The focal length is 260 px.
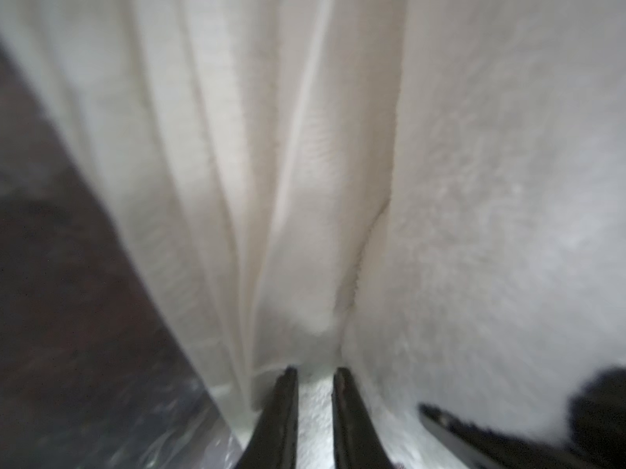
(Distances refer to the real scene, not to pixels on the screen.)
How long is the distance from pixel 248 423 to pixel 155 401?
0.04m

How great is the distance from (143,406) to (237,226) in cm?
5.5

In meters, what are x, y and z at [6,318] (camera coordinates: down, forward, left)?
(0.017, 0.056, 0.065)

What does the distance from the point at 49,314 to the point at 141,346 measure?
0.02 m

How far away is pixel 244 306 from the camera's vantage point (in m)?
0.08

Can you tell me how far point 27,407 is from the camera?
2.38 inches

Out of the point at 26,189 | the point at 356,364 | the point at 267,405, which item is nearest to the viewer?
the point at 26,189

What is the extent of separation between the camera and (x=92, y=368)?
0.220 feet

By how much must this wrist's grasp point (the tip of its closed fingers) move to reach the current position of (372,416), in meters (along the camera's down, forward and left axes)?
(0.019, 0.010, -0.023)

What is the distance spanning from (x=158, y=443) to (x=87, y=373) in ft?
0.10

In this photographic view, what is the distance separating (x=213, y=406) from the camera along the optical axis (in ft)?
0.29

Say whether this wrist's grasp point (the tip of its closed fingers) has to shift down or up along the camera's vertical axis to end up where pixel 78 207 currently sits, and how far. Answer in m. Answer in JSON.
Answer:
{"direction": "up", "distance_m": 0.056}

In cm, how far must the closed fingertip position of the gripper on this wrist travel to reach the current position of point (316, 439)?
3.1

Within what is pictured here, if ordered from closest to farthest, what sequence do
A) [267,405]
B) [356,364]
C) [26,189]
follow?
[26,189], [267,405], [356,364]

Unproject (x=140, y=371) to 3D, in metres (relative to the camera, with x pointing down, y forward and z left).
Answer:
(0.036, 0.074, 0.048)

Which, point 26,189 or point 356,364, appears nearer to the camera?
point 26,189

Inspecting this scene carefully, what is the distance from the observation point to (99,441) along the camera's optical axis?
71 mm

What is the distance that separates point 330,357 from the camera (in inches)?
3.95

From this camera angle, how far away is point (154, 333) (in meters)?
0.07

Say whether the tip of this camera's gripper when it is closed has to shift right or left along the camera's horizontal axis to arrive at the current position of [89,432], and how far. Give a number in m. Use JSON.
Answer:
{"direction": "left", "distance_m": 0.059}

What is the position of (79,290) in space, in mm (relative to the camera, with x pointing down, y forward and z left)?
(13, 63, 56)

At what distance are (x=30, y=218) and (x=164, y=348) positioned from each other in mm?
44

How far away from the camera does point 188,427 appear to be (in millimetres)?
85

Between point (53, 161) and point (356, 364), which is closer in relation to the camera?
point (53, 161)

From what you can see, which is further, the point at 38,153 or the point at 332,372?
the point at 332,372

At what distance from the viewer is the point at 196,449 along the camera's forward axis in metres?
0.09
